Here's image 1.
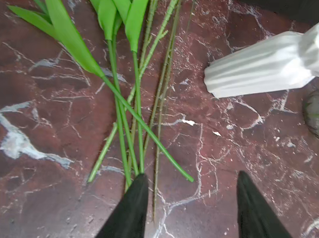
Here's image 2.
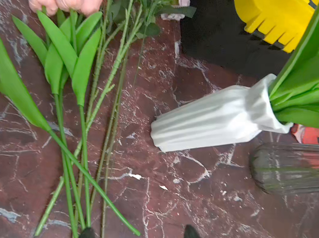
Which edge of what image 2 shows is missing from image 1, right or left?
right

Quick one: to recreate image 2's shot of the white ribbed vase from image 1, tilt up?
yes

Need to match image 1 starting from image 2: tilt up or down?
down

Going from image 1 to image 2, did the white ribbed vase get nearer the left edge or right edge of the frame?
left edge

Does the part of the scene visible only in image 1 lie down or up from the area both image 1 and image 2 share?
down

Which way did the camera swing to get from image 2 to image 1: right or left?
left

